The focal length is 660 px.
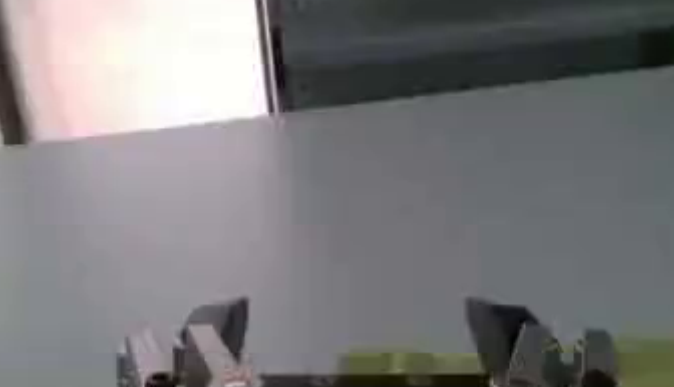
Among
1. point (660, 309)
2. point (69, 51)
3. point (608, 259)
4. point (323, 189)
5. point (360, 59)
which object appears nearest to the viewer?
point (660, 309)

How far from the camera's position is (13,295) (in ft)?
1.198

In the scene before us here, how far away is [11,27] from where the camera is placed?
1.629 m

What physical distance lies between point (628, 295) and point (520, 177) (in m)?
0.146

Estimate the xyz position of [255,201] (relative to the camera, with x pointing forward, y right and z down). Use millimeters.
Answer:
(452, -56, 5)

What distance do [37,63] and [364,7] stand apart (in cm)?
87.8

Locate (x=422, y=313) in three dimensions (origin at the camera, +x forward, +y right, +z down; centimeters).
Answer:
(32.5, 4.1, 5.7)

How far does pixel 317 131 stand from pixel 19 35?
1373 millimetres

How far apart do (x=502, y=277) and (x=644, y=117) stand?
0.276 m

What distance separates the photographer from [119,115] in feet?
5.702

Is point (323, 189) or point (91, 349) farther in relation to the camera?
point (323, 189)

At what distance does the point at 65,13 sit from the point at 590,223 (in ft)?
5.124

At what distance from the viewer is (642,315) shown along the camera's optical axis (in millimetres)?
309

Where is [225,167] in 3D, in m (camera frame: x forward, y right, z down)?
(0.513, -0.087, -0.021)

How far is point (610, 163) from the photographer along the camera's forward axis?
0.466 meters

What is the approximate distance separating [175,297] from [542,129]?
0.330 meters

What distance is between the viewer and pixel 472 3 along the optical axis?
4.405 ft

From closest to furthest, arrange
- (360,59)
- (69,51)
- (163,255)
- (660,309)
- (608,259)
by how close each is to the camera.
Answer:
(660,309) → (608,259) → (163,255) → (360,59) → (69,51)

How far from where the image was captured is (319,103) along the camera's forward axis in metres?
1.530

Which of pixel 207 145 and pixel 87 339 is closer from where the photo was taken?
pixel 87 339

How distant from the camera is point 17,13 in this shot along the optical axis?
1615 millimetres

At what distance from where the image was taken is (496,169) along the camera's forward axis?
0.470 m
